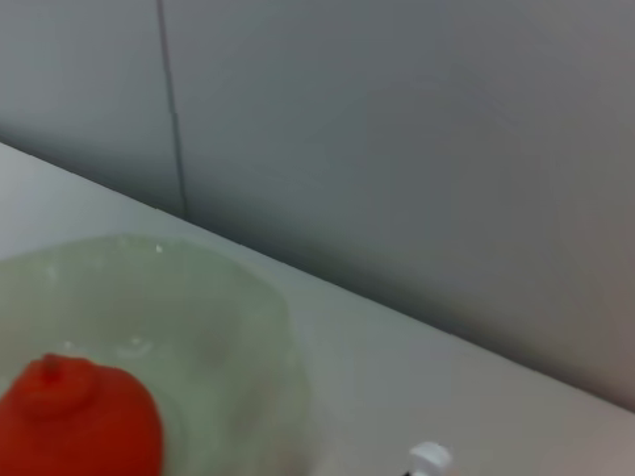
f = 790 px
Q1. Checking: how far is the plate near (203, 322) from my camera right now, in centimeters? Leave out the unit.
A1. 45.3

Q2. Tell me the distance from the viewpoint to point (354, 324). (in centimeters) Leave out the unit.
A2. 47.7

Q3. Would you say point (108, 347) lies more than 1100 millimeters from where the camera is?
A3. no

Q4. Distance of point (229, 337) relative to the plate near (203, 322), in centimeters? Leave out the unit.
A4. 1.9

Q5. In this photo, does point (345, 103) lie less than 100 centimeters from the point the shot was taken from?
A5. yes

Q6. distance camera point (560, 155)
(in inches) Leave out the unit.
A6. 15.2

